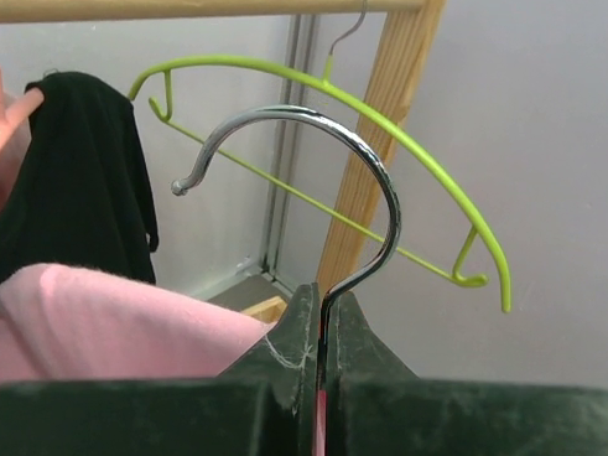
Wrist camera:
Is point 429,306 out past 30 centimetres from the camera? Yes
Is point 518,47 out past 120 centimetres from the camera? No
Is point 467,289 out past 140 centimetres from the camera? No
Is point 409,117 out past 96 centimetres from the camera? No
Is point 348,202 out past 90 centimetres from the camera? No
Is point 300,279 out past 50 centimetres from the camera? Yes
Compute the depth of point 9,129 in camera coordinates. Use cm. 27.9
I'd like to know the distance between point 348,202 and point 518,47. Use cm. 25.2
